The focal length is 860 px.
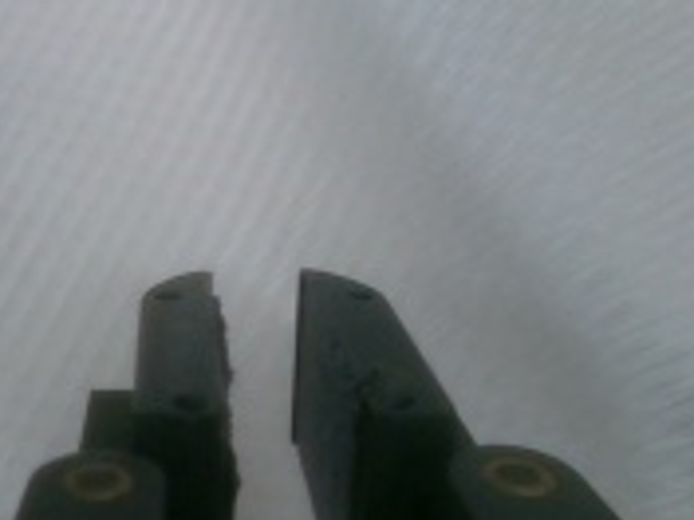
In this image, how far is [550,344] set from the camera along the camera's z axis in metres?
0.137

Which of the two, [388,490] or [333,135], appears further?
[333,135]

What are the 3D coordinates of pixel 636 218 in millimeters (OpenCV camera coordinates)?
(42, -6, 139)

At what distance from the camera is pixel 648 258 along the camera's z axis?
5.47 inches

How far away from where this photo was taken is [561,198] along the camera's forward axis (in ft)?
0.459

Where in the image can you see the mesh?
(447, 68)

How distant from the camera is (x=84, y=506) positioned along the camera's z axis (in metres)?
0.062

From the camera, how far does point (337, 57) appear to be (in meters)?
0.142

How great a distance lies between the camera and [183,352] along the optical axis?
0.085 meters

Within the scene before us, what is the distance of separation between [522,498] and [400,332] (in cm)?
2.6

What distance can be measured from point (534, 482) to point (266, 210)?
7.7 cm

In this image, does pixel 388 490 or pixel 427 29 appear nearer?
pixel 388 490

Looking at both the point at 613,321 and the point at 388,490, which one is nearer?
the point at 388,490

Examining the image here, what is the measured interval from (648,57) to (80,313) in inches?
3.79

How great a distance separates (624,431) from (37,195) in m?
0.099

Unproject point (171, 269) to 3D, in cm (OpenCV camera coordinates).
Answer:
(-2.8, 0.2, 13.6)

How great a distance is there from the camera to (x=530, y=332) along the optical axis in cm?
13.7

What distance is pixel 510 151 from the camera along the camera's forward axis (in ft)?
0.462
